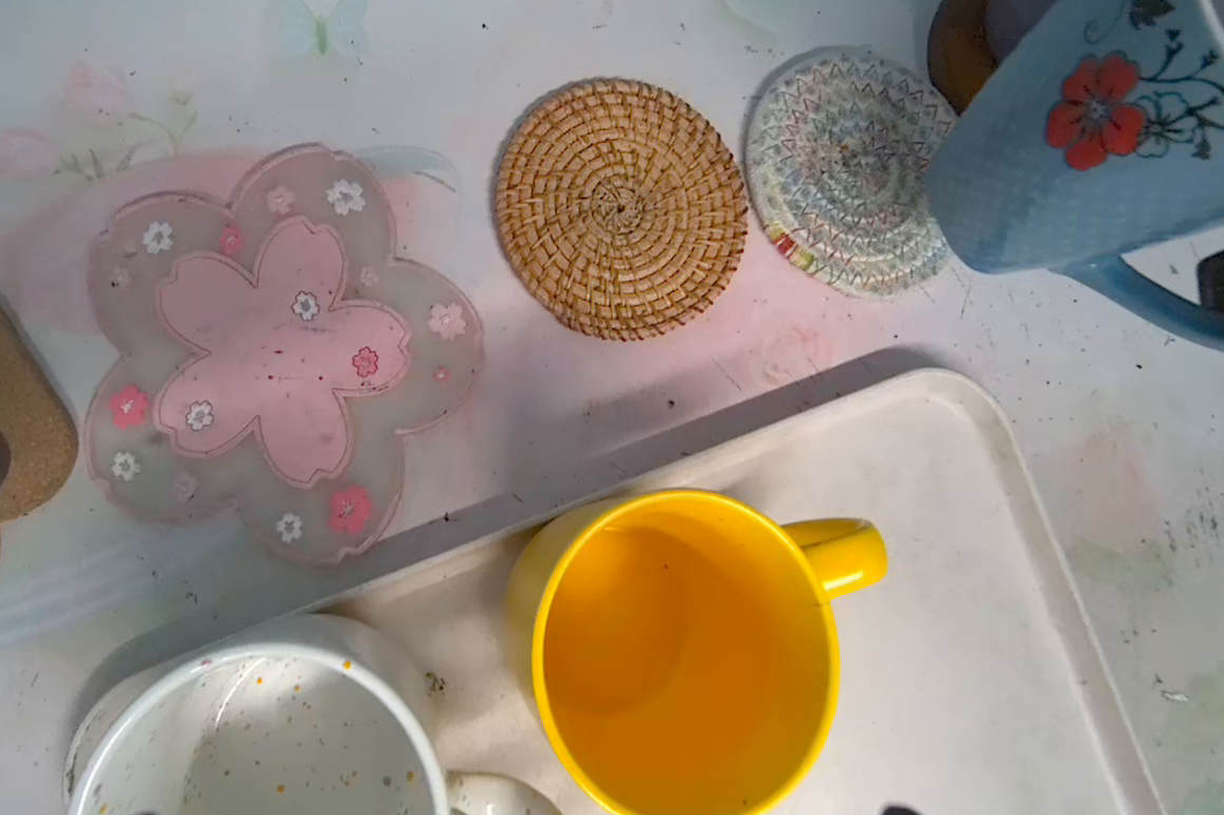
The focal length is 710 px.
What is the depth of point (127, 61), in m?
0.287
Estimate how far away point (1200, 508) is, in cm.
31.4
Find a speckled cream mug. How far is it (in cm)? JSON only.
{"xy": [269, 740], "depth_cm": 25.6}
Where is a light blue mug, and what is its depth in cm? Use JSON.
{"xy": [1145, 101], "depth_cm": 17.2}
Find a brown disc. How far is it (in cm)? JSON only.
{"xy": [622, 184], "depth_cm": 30.0}
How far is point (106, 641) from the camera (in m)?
0.258
